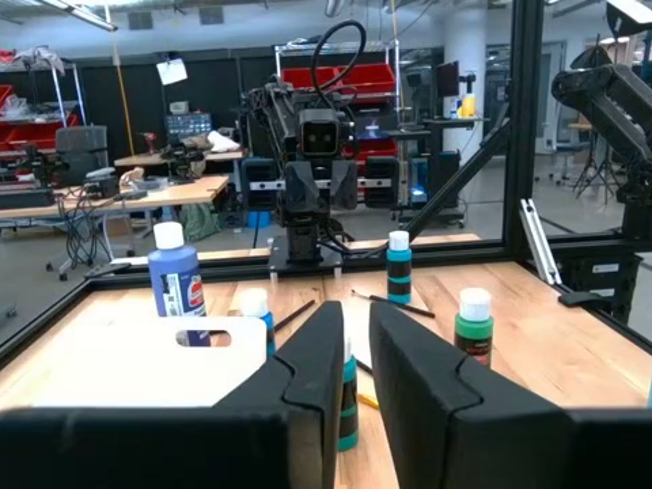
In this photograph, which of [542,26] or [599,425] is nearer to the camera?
[599,425]

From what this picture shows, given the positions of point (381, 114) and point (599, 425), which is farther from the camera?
point (381, 114)

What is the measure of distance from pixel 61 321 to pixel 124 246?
3317 mm

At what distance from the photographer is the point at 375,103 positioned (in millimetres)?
4156

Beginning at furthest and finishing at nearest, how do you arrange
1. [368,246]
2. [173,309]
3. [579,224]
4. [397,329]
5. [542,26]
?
[579,224]
[368,246]
[542,26]
[173,309]
[397,329]

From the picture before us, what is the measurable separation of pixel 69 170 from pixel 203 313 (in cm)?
294.7

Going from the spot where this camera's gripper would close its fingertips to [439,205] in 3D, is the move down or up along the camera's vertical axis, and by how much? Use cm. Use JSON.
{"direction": "up", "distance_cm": 8.4}

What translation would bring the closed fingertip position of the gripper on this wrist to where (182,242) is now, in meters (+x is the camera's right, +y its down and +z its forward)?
(-0.159, -0.022, 0.351)

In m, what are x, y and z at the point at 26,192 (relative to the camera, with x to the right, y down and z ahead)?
(-1.395, -0.243, 2.004)

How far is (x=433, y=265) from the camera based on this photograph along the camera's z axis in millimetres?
762

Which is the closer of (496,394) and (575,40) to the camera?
(496,394)

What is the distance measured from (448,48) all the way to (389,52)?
0.62m

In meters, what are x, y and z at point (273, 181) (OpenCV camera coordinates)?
(-0.065, -0.078, 0.548)

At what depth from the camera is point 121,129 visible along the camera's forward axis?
4.42 metres

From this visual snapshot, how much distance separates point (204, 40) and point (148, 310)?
462.1 cm

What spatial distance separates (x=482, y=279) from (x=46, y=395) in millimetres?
600

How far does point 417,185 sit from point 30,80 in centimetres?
383.0

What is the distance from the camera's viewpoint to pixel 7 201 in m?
1.96

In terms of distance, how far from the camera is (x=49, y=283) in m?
3.14

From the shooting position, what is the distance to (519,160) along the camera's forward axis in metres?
0.71

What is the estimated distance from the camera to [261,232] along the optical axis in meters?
4.09

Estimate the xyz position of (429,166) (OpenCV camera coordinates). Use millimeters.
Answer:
(942, -710, 4026)

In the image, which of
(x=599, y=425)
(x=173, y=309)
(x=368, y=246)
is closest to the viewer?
(x=599, y=425)

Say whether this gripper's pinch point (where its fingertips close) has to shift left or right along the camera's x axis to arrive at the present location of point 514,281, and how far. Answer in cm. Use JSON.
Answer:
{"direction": "right", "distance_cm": 27.9}

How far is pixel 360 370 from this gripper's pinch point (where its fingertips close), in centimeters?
37.4

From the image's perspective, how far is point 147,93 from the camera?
438.9 centimetres

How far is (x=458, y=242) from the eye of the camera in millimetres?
811
